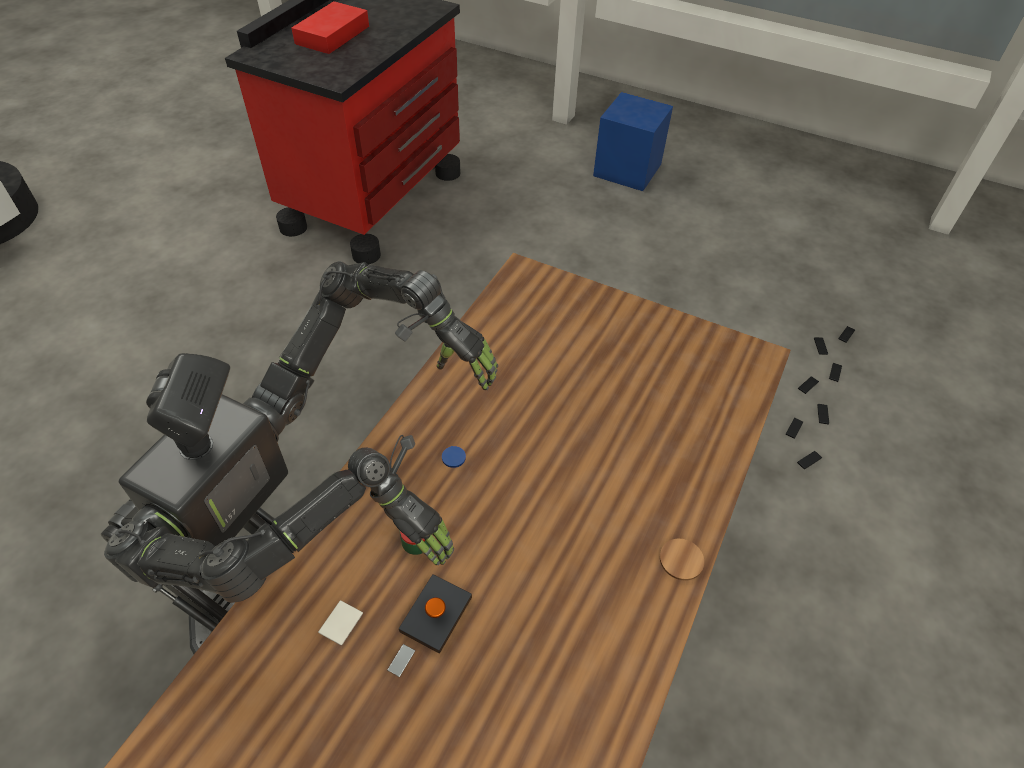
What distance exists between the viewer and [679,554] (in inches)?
65.54

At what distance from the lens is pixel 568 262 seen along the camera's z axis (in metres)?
3.614

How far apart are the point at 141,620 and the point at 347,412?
1038 mm

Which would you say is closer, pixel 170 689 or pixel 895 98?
pixel 170 689

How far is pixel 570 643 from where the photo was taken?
1536 millimetres

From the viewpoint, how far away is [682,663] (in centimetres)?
235.7

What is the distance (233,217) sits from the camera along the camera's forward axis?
12.414 feet

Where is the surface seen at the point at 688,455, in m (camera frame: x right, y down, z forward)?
(0.449, 0.182, 1.852)

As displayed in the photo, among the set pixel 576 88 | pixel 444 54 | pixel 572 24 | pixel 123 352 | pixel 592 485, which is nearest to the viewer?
pixel 592 485

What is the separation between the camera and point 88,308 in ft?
10.937

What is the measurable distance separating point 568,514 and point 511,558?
17.8cm

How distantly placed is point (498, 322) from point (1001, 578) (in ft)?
6.628

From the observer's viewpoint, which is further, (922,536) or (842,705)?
(922,536)

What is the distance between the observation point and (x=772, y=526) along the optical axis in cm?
268.7

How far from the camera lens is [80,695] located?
2.253 meters

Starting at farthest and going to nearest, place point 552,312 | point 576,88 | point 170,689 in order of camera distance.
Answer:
point 576,88
point 552,312
point 170,689

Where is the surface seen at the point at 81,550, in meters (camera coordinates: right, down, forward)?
(-1.517, 0.587, 2.564)

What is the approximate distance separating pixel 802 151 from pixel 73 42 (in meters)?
4.853

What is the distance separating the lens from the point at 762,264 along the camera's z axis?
3638 millimetres

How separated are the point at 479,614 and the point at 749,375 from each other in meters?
1.010

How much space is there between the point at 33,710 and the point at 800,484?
2710 millimetres

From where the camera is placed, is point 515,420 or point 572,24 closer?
point 515,420

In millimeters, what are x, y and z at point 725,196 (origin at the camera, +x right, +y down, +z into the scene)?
(1173, -1030, 3998)
